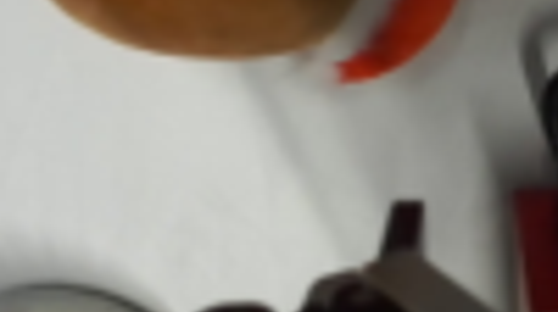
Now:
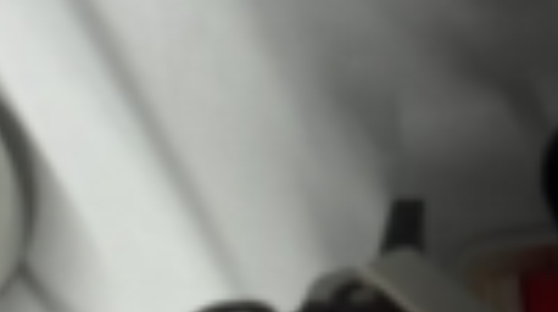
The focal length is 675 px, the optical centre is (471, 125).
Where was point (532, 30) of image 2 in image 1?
[515, 306]
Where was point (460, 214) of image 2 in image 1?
out of view
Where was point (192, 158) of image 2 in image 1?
out of view
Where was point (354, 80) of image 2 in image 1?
out of view
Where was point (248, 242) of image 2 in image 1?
out of view
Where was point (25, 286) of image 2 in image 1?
out of view
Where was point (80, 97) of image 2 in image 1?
out of view
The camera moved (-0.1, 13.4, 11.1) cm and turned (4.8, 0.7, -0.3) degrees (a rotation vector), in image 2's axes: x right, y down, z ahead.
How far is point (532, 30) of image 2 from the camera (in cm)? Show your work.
In image 1: (515, 306)
Lens distortion: small
With the camera's turn undone = (515, 306) rotated by (-4.8, -0.7, 0.3) degrees = (507, 368)
Parallax in y = 368 - 30 = 338 px
Pixels from centre = 368 - 125 = 243 px
Depth = (focal length * move down - pixels from centre * move ahead) / parallax = (675 * 13.4 - 243 * 11.1) / 338 = (9045 - 2697.3) / 338 = 6347.7 / 338 = 18.8 cm
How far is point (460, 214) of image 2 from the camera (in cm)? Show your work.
In image 1: out of view, so can't triangulate
Estimated depth: about 20.6 cm
